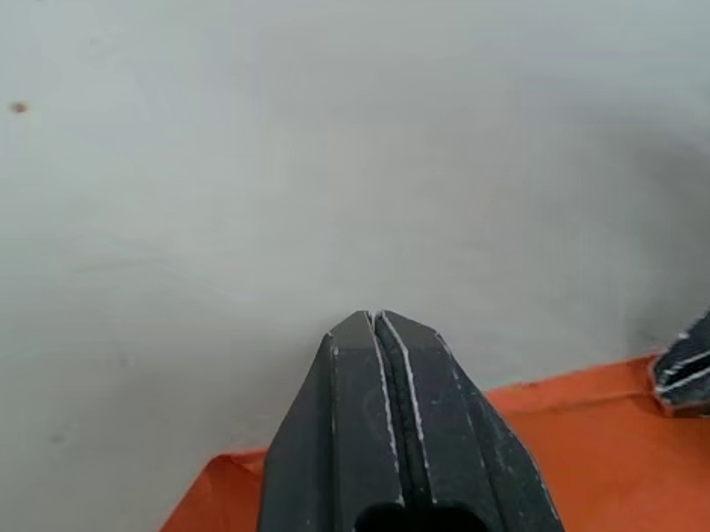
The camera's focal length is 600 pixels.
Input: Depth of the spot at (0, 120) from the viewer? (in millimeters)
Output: About 139 millimeters
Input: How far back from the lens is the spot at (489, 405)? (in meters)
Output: About 0.070 meters
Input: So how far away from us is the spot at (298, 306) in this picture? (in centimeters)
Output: About 11.1 centimeters
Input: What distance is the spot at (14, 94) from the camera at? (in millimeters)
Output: About 145 millimeters
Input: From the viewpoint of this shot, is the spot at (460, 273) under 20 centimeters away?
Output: Yes
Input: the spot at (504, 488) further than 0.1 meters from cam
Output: No
